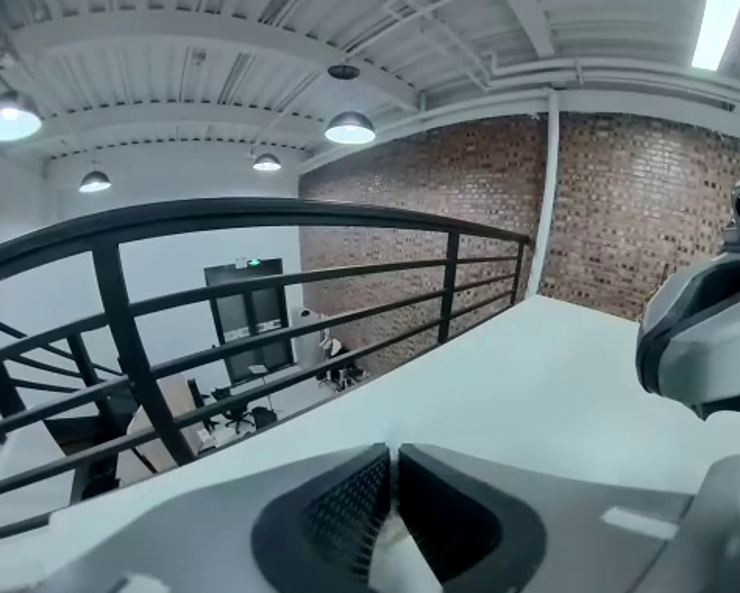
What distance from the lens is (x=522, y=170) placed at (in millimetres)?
2326

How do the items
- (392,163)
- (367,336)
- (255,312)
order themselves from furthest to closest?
(255,312) → (367,336) → (392,163)

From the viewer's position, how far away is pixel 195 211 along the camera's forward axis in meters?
0.53

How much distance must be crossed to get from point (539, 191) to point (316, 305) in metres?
5.83

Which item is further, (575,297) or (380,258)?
(380,258)

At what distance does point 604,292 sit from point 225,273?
7.38m

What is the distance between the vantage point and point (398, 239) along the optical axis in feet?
13.08

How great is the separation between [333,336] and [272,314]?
2.26 m

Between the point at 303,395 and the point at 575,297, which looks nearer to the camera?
the point at 575,297

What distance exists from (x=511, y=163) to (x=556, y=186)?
0.61m

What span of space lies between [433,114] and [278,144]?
13.907ft

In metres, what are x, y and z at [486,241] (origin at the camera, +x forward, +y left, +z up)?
(2.828, -1.468, 0.746)

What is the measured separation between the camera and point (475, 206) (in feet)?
9.38

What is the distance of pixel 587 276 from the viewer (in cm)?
195.5

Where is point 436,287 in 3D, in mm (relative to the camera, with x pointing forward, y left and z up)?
(3619, -1029, 148)

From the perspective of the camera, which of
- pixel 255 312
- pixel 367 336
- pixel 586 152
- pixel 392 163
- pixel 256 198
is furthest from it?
pixel 255 312

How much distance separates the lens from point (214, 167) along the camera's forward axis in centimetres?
480.1

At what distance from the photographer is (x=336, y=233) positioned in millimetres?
5311

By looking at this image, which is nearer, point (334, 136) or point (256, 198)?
point (256, 198)

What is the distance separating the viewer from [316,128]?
4.38m

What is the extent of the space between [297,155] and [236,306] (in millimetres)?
4414

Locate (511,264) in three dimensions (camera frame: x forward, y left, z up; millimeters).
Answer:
(2626, -1713, 436)

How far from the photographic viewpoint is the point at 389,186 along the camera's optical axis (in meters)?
3.93
